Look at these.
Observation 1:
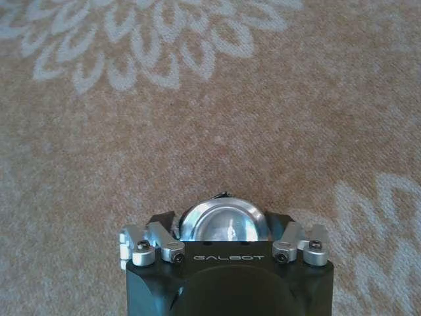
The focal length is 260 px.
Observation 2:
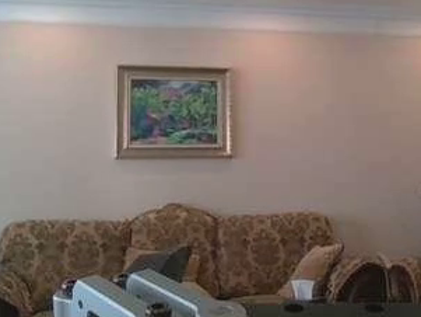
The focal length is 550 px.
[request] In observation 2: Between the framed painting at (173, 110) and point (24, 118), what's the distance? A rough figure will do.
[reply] 97 cm
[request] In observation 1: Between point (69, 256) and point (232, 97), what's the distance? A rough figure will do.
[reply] 22 cm
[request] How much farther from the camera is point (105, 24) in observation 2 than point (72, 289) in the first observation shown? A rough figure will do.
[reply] 373 cm
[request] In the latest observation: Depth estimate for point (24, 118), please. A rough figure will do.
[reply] 383 cm
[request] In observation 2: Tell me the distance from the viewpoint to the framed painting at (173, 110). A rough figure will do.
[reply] 391 cm
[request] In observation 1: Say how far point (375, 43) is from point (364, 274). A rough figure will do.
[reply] 23 cm
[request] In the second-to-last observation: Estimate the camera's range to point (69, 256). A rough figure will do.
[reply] 24 cm
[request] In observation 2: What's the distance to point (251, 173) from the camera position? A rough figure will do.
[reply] 391 cm
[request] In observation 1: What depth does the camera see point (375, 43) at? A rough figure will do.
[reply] 27 cm
